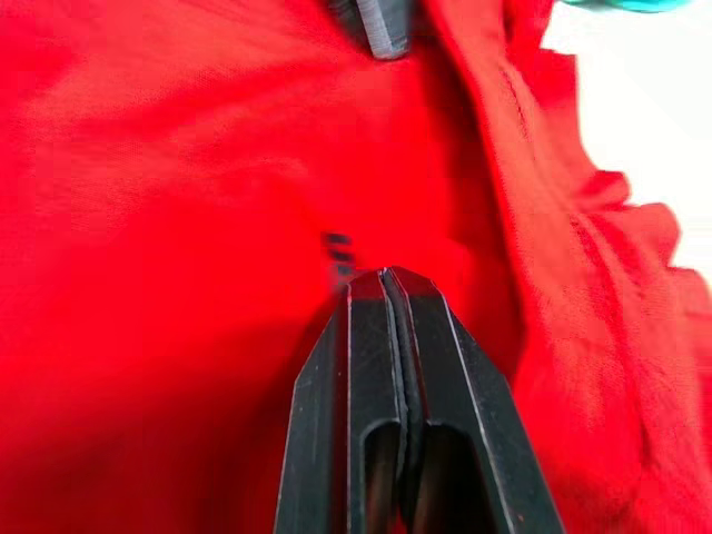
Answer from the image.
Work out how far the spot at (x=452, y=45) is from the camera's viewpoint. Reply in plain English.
From the viewpoint of this photo, the spot at (x=452, y=45) is 0.129 meters away.

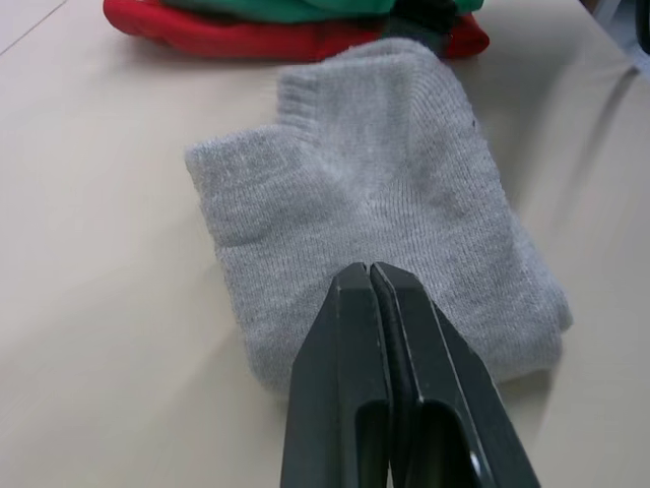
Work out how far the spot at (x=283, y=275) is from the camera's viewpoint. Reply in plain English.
From the viewpoint of this photo, the spot at (x=283, y=275) is 0.106 meters away.

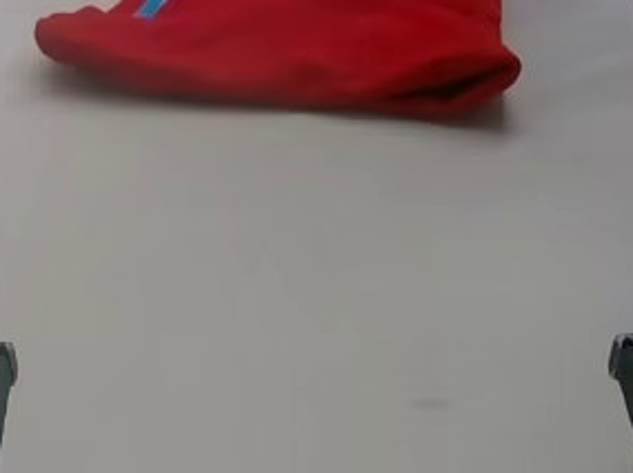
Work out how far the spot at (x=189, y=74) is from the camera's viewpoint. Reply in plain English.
From the viewpoint of this photo, the spot at (x=189, y=74) is 0.398 meters away.

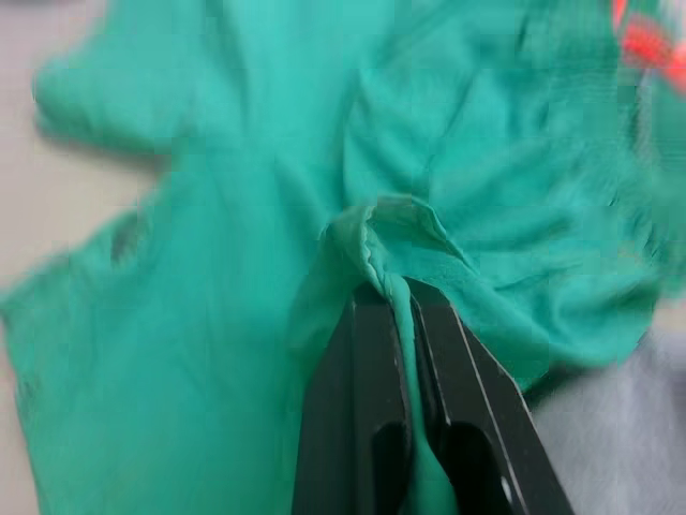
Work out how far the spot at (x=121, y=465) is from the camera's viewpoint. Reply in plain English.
From the viewpoint of this photo, the spot at (x=121, y=465) is 0.148 meters away.

